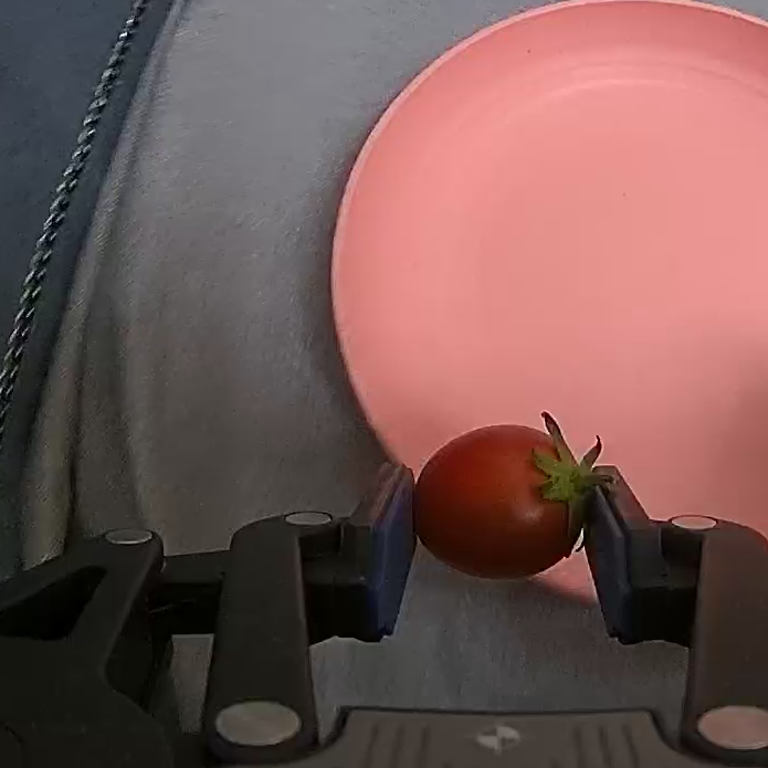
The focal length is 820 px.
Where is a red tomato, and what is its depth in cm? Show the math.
Position in the image: (498, 496)
Endpoints: (507, 424), (507, 577)
Span in the image = 577 − 424 = 153 px
Physical span ≈ 2.6 cm
Distance from the camera = focal length × physical span / span in the image = 820 × 2.6 / 153 = 13.9 cm
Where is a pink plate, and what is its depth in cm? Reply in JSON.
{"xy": [651, 222], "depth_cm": 25.9}
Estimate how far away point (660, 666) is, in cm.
20.5
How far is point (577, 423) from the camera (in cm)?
23.2
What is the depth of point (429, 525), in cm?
13.4
